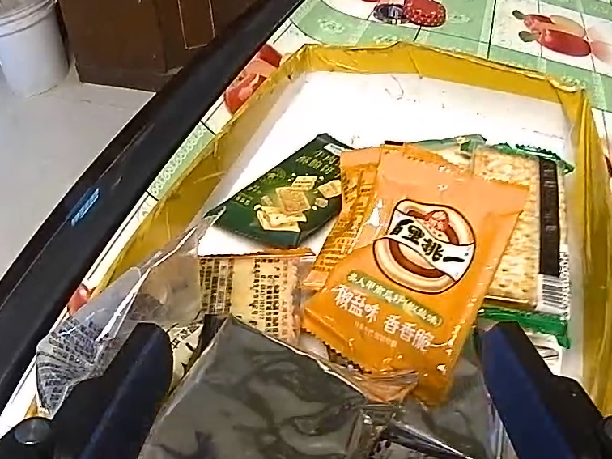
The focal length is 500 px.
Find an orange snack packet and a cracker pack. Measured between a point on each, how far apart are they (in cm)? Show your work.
Orange snack packet: at (416, 265), depth: about 18.3 cm
Cracker pack: at (521, 224), depth: about 20.1 cm
Gap in the image plane: about 5.1 cm
Depth gap = 20.1 - 18.3 = 1.8 cm
Total distance = sqrt(gap in the image plane^2 + depth gap^2) = sqrt(5.1^2 + 1.8^2) = 5.4 cm
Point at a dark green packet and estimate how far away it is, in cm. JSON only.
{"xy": [286, 192], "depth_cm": 24.6}
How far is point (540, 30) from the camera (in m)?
0.418
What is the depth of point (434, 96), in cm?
31.1
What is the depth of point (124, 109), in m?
1.570
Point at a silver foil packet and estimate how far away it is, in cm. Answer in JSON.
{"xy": [262, 443], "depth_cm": 13.1}
